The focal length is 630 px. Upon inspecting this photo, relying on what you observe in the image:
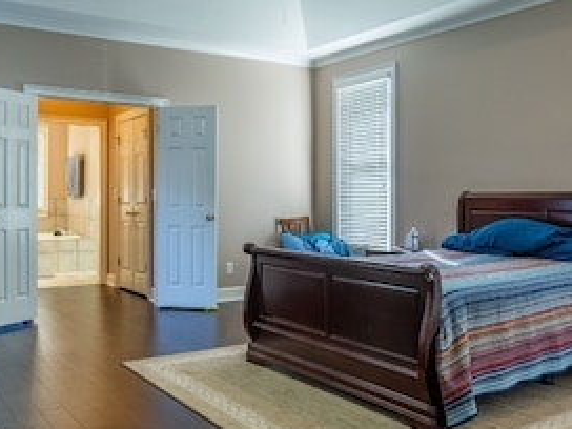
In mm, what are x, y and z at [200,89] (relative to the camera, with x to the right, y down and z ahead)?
(-947, -1378, 6945)

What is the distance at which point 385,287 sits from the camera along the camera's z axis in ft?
10.9

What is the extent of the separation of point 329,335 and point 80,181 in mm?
7572

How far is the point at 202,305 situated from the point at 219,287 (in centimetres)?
56

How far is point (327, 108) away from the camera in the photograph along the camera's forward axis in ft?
24.7

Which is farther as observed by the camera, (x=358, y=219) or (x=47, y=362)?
(x=358, y=219)

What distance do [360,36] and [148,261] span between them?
3379 millimetres

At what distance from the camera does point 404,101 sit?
21.2ft

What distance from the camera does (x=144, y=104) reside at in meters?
6.53

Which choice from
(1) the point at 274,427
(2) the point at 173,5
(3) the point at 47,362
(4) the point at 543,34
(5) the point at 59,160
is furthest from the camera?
(5) the point at 59,160

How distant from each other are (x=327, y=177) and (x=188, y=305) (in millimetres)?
2315

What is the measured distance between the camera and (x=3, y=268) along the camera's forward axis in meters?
5.35

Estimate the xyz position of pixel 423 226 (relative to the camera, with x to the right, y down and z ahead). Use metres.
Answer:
(1.37, 0.12, 6.25)

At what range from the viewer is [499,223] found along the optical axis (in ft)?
16.3

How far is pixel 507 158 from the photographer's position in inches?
215

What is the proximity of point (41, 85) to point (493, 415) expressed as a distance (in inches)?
192

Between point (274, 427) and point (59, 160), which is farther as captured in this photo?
point (59, 160)

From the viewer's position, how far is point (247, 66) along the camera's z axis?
23.9 feet

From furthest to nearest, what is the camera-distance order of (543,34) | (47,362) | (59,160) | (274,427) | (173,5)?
(59,160)
(173,5)
(543,34)
(47,362)
(274,427)

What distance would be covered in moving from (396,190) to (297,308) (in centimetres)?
293

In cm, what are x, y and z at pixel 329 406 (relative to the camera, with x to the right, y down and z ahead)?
(23, 105, 339)

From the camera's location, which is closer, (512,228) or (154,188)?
(512,228)

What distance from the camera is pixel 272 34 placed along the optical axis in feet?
22.6
